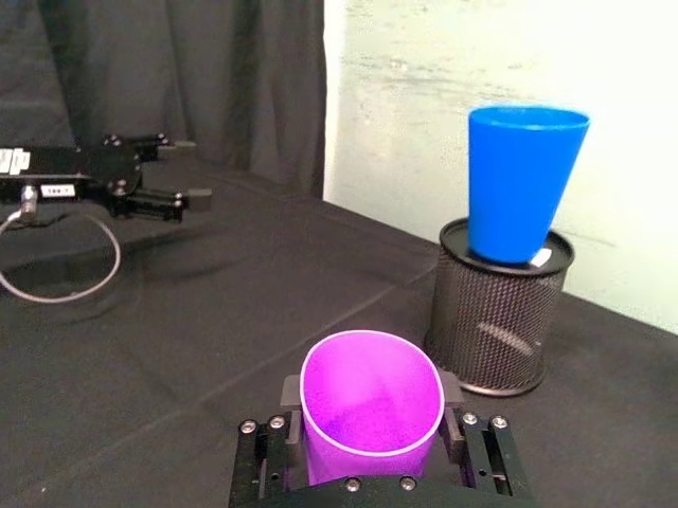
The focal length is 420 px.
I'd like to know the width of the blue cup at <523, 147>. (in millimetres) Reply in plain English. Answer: The true width of the blue cup at <523, 147> is 50 mm.
